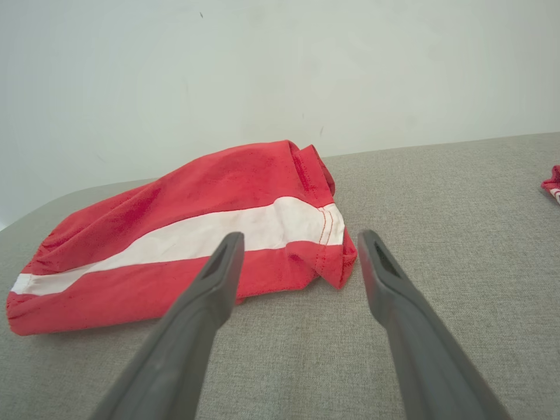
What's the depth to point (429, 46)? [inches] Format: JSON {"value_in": 20}
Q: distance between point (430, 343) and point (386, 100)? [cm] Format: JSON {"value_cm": 58}
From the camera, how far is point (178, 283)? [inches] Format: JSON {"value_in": 9}
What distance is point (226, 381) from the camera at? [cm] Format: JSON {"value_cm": 18}
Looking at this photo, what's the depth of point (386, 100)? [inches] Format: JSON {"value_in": 22}
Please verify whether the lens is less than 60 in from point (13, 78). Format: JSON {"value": true}
